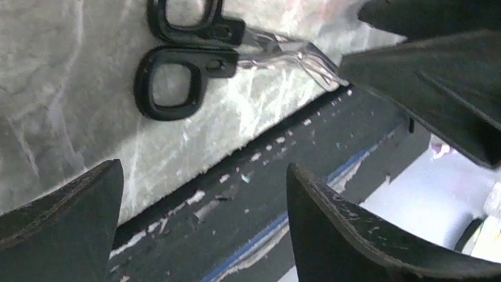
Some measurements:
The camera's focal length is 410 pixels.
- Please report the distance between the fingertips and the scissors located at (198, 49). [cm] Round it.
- 5 cm
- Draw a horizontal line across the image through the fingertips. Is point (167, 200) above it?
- no
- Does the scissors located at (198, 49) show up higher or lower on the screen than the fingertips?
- higher
